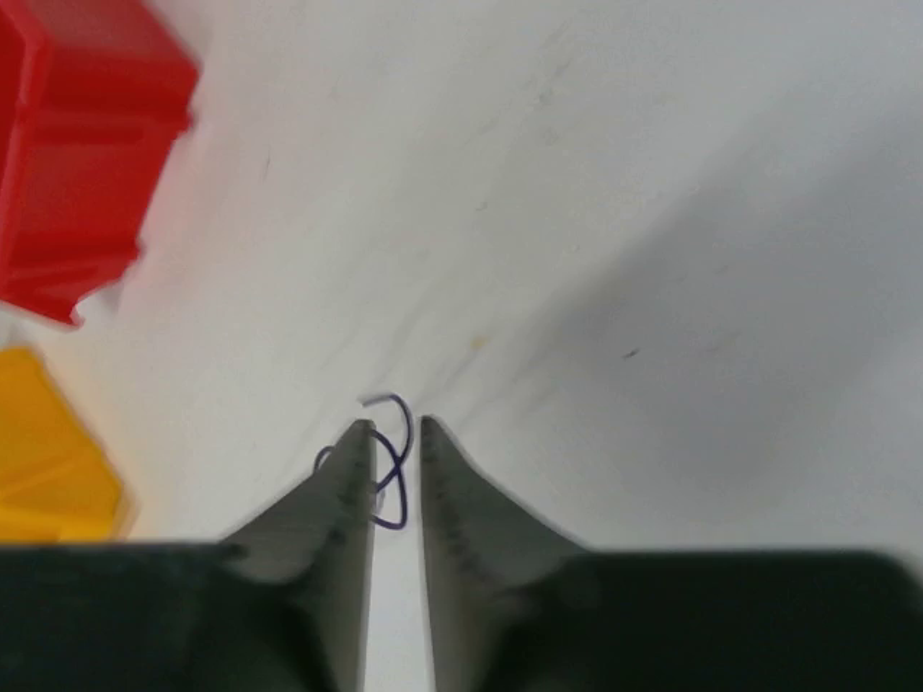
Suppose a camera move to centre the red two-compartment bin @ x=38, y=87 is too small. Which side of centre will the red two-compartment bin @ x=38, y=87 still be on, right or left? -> left
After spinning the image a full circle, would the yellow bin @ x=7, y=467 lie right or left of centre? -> left
